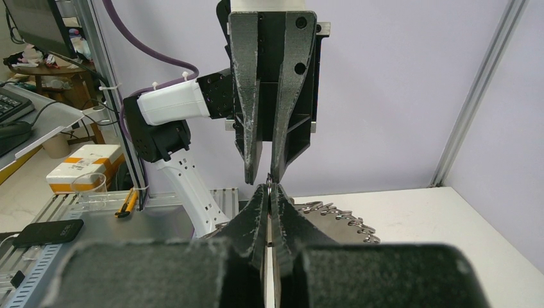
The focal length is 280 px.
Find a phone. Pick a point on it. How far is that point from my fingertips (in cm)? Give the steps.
Where the fingertips would meet: at (270, 189), depth ≈ 14.9 cm
Phone: at (51, 232), depth ≈ 73.4 cm
Forward = object depth - fingertip depth = 73.4 - 14.9 = 58.5 cm
Right of the fingertips ≈ -59.1 cm
Down from the fingertips ≈ 18.7 cm
Straight-line distance = √(forward² + right² + down²) = √(58.5² + (-59.1)² + 18.7²) = 85.2 cm
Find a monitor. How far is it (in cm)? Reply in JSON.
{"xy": [36, 17], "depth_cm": 51.2}
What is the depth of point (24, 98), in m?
0.516
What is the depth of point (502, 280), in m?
0.661
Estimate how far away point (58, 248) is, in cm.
70.5
